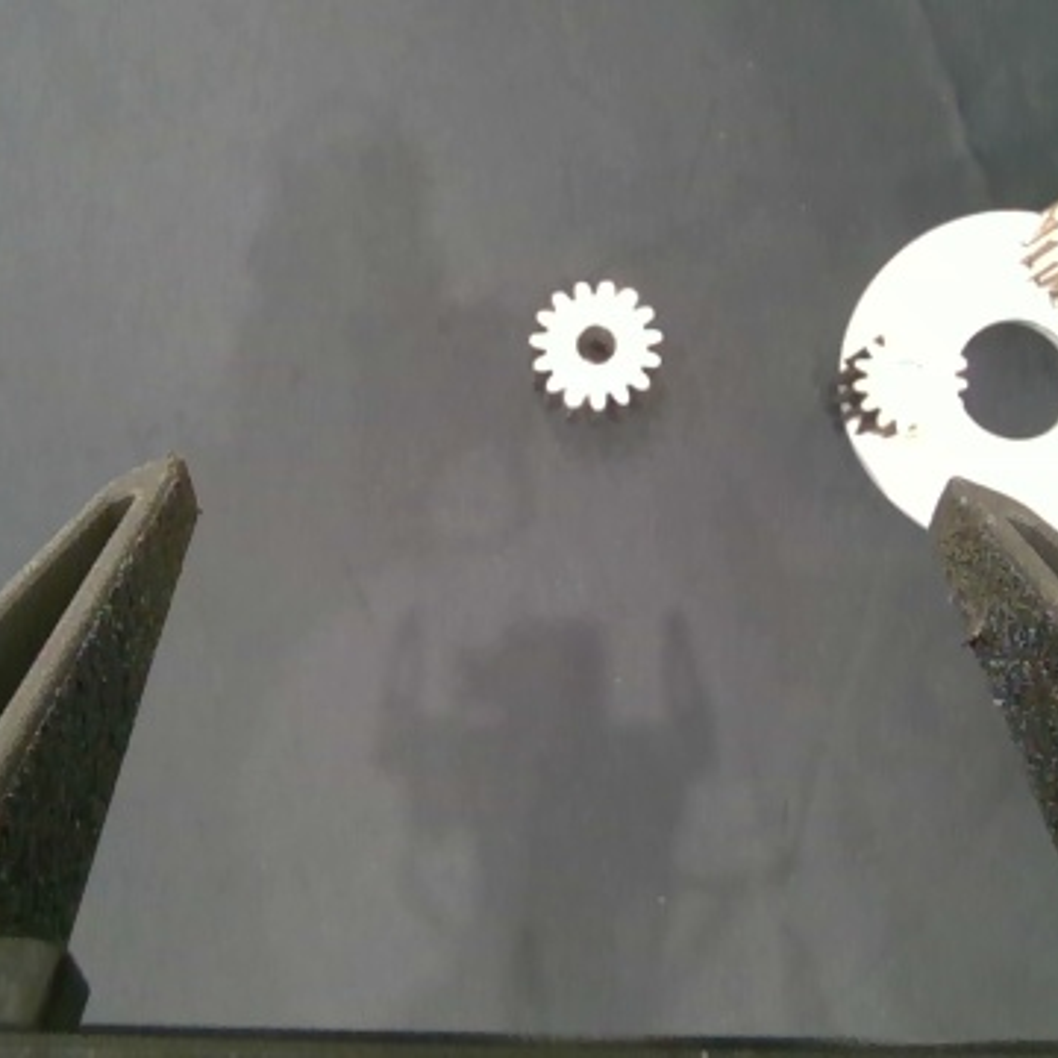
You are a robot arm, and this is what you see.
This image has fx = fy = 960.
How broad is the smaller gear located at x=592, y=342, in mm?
approx. 47 millimetres
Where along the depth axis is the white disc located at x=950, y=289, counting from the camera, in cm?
approx. 39.5 centimetres
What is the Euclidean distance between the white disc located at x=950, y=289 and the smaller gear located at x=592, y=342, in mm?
approx. 152 millimetres
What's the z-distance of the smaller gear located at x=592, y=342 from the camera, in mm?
approx. 393 millimetres
